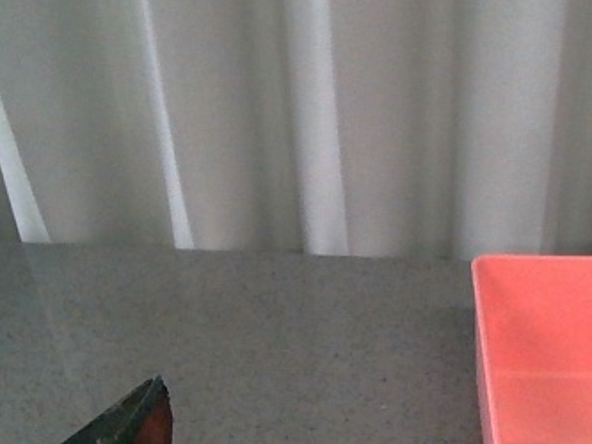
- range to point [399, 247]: 72.4cm
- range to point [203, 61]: 66.0cm
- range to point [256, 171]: 72.8cm
